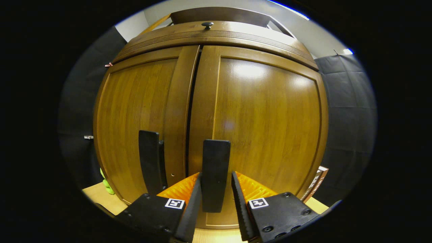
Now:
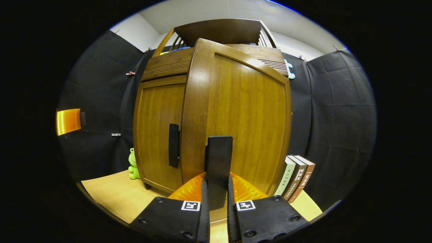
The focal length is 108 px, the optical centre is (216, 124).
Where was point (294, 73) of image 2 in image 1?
hidden
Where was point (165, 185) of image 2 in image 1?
hidden
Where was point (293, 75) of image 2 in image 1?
hidden
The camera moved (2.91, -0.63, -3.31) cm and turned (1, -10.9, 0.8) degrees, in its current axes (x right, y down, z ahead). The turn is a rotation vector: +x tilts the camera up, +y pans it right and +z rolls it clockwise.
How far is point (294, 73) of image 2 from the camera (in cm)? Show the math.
Same point in image 1: hidden, so can't triangulate
Depth by eye ≈ 58.5 cm
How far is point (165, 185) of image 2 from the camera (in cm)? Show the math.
Same point in image 1: hidden, so can't triangulate
Depth by eye ≈ 24.9 cm
